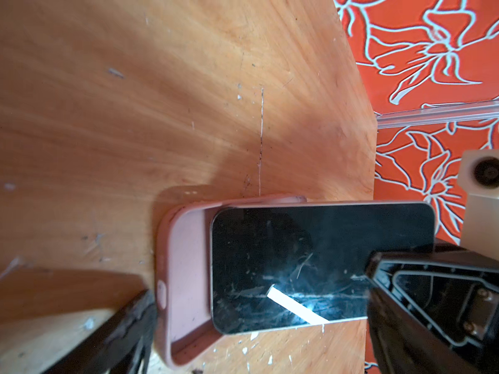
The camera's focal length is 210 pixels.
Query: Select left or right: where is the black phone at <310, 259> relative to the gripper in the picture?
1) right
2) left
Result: 1
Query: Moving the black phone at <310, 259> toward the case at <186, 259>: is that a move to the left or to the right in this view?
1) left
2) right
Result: 1
